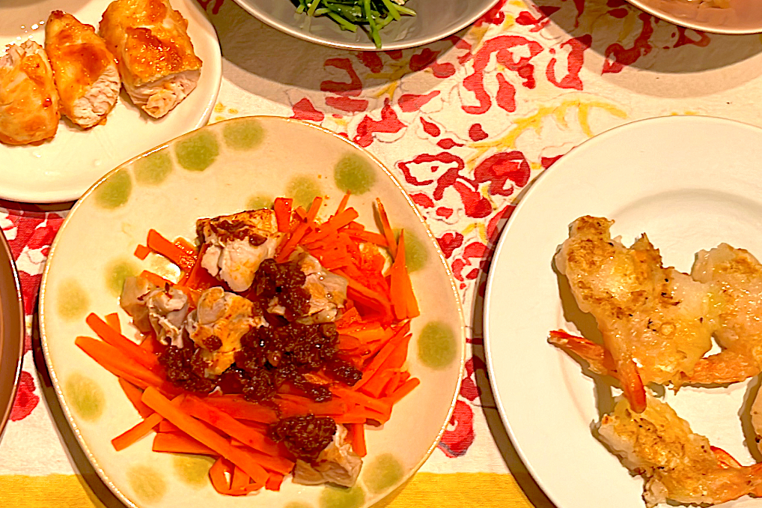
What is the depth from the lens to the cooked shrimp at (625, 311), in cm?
39.4
